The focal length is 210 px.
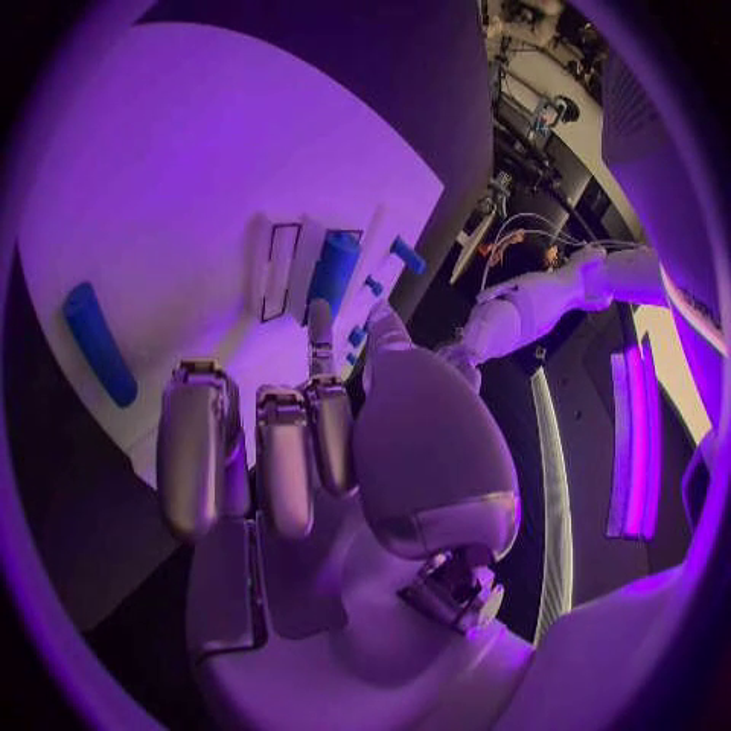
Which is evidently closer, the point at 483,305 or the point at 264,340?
the point at 264,340

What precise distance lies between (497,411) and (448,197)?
167.2 centimetres

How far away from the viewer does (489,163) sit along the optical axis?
366 mm

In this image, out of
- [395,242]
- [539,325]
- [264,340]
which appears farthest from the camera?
[539,325]

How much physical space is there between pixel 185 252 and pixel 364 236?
14.9 centimetres

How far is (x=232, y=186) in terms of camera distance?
0.224 feet

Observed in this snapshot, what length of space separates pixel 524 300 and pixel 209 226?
0.497 meters

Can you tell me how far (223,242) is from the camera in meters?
0.082

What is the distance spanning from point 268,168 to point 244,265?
45mm

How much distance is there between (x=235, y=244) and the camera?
8.8 cm

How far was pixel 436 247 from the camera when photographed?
45.0 centimetres

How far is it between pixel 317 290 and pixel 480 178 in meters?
0.538

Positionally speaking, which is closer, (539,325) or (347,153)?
(347,153)

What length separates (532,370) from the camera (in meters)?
2.260

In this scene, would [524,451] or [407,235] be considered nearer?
[407,235]

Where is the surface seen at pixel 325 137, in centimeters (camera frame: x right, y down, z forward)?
(-2.0, -10.2, 8.7)

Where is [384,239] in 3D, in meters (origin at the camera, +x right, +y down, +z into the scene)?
(0.027, -0.111, 0.210)

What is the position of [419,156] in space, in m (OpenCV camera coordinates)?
(0.059, -0.168, 0.159)

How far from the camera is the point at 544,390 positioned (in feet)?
6.488

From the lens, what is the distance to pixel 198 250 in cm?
7.3

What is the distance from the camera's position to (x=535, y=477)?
1363 millimetres

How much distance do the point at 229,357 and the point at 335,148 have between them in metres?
0.133

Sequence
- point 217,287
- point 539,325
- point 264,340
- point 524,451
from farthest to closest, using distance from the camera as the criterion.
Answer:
1. point 524,451
2. point 539,325
3. point 264,340
4. point 217,287
